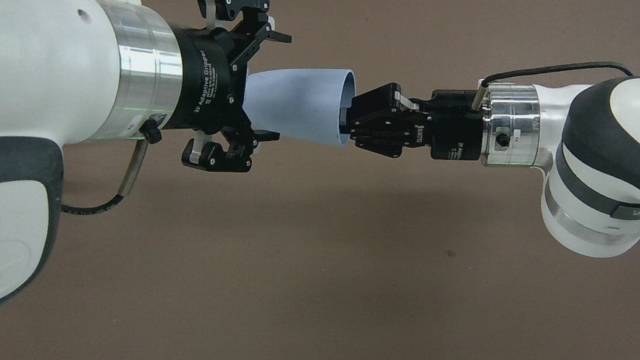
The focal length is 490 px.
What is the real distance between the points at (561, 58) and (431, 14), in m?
0.242
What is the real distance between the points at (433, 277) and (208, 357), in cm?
39.8
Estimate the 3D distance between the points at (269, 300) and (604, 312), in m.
0.565
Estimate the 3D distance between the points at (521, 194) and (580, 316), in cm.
22.5
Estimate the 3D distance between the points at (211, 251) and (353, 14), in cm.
48.0
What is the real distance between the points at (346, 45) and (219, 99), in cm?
54.6
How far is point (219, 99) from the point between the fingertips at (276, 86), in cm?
12.6
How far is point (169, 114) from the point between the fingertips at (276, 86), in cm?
17.4
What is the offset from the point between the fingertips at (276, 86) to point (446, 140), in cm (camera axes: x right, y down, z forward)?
16.8, 5.1, 2.8
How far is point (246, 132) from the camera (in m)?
0.424
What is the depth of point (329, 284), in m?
0.836
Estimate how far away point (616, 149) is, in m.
0.359
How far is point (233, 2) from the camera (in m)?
0.379
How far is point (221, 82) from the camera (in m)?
0.348
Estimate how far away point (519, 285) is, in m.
0.837
